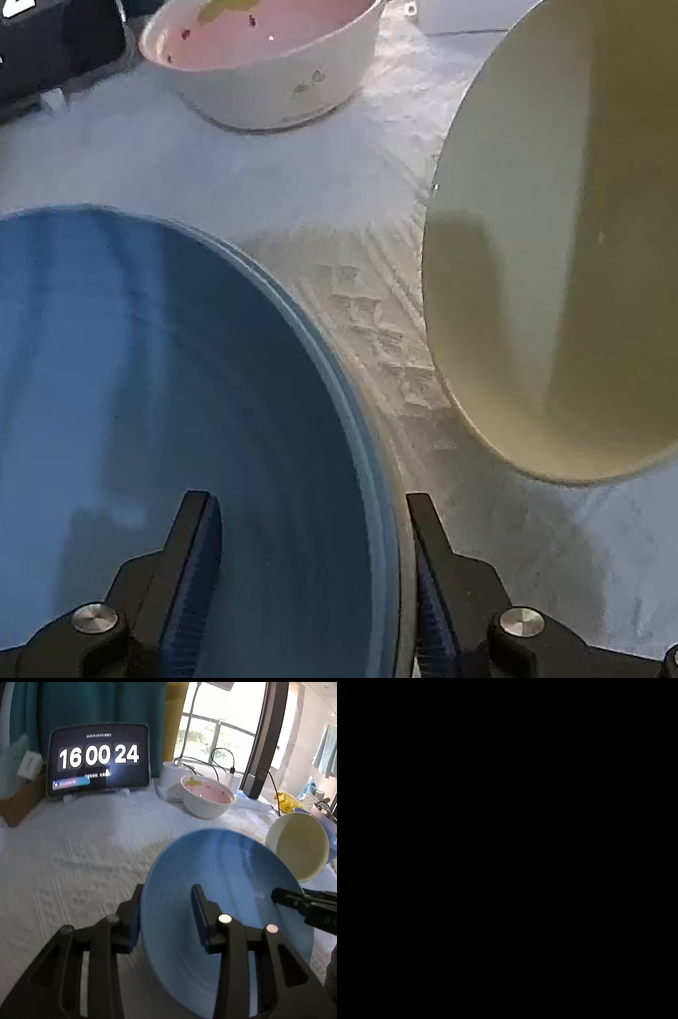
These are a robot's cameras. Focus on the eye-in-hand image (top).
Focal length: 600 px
Operator: which is deeper the cream bowl at x=613, y=262 or the pink-lined white bowl at x=275, y=30
Robot: The pink-lined white bowl
Operator: how far away is point x=646, y=615 from the cream bowl at x=613, y=262
Robot: Roughly 10.4 cm
Operator: Find how much deeper point x=635, y=277 is than point x=646, y=615 in this image.
Robot: Roughly 3.6 cm
Operator: Less than 20 cm between the lens and point x=660, y=605?
Robot: Yes
